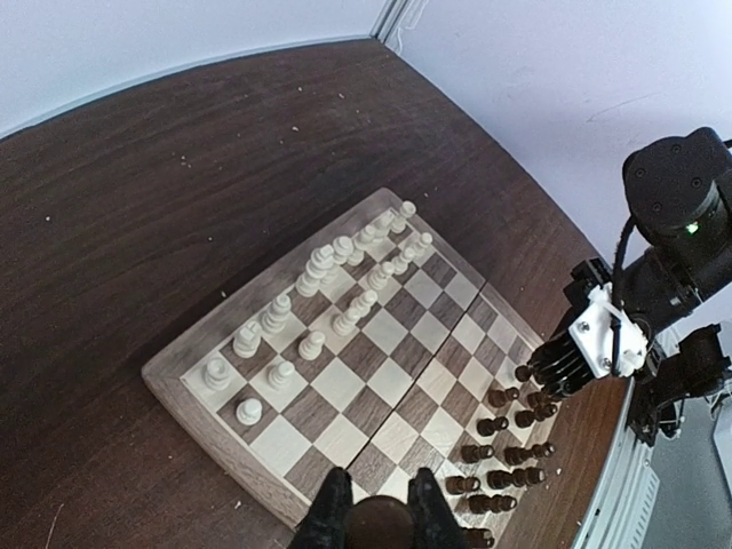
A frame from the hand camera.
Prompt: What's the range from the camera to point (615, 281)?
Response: about 22.6 centimeters

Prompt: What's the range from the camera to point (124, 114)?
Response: about 32.4 centimeters

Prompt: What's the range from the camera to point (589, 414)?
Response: about 39.6 centimeters

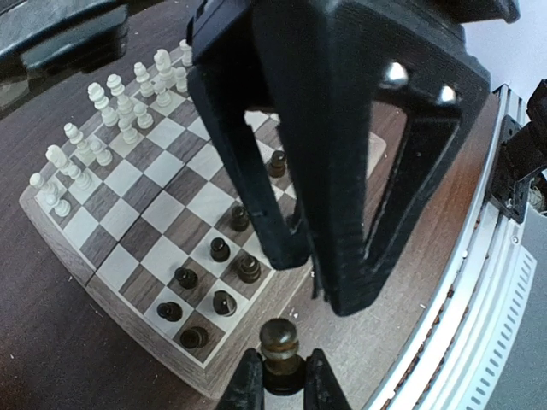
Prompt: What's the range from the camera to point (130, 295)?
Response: about 20.2 centimeters

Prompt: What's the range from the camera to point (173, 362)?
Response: about 18.7 centimeters

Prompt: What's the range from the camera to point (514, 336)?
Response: about 23.2 centimeters

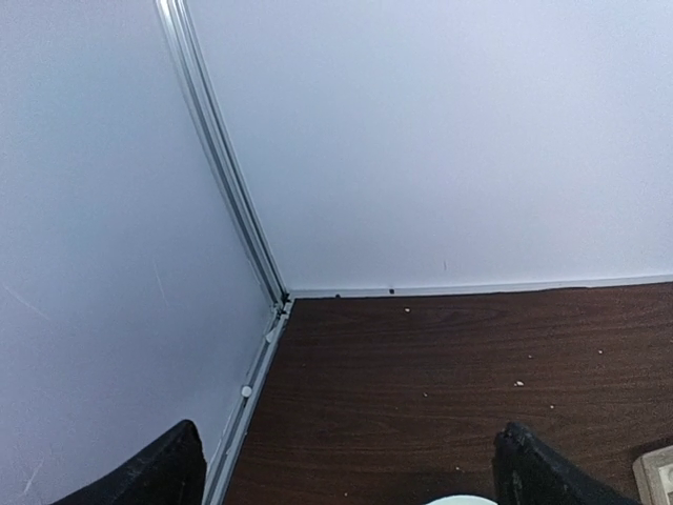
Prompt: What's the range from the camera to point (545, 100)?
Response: about 38.2 centimeters

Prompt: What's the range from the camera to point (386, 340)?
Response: about 51.9 centimeters

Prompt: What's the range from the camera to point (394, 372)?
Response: about 47.0 centimeters

